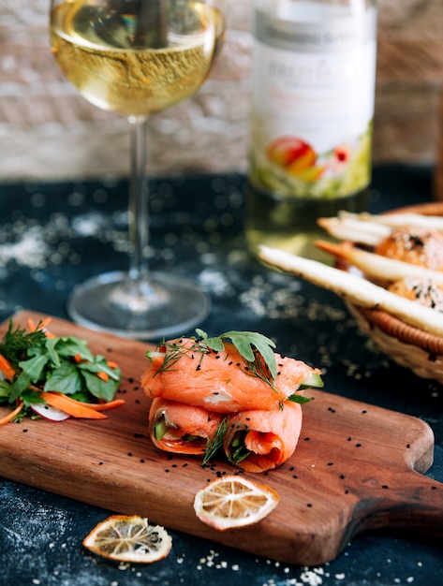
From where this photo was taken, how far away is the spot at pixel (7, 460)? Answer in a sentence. The spot at pixel (7, 460) is at a depth of 706 mm.
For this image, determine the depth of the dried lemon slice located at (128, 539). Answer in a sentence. Seen from the camera, the dried lemon slice located at (128, 539) lies at a depth of 664 mm.
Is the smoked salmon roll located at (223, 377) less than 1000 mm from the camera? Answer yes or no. yes
